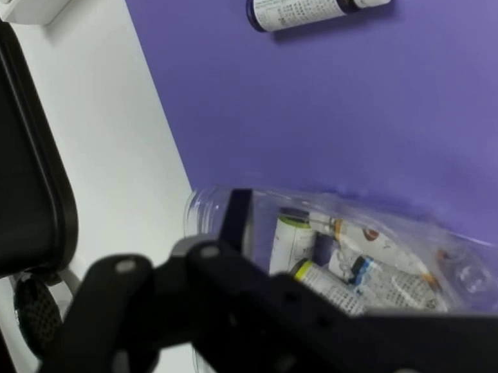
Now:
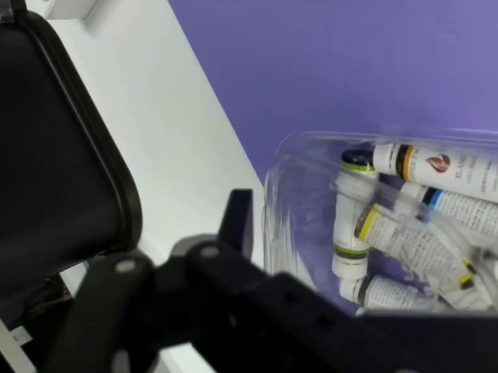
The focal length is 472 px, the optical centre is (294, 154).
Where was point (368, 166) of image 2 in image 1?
[305, 224]
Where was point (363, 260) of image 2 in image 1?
hidden
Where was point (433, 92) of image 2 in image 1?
[380, 157]
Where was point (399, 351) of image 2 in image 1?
on the gripper
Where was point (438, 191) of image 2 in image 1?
[372, 259]
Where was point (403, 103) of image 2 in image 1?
[351, 163]
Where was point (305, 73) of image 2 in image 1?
[259, 118]
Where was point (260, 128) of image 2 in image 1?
[208, 165]
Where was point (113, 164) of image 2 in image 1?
[55, 178]
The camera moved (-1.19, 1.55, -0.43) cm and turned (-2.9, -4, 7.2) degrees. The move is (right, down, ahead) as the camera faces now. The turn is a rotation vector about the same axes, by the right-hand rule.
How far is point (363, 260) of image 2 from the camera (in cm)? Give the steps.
Same point in image 1: hidden, so can't triangulate
Estimated depth ~ 27.0 cm
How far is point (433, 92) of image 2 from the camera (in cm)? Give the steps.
Same point in image 1: (380, 157)
Lens distortion: small
Corrected for the turn = (380, 157) rotated by (2.9, 4, -7.2) degrees = (413, 120)
Parallax in y = 120 - 92 = 28 px
Pixels from centre = 120 - 154 = -34 px
Depth = (focal length * move down - pixels from centre * move ahead) / parallax = (472 * 1.55 - (-34) * (-0.43)) / 28 = (731.6 - 14.62) / 28 = 716.98 / 28 = 25.6 cm
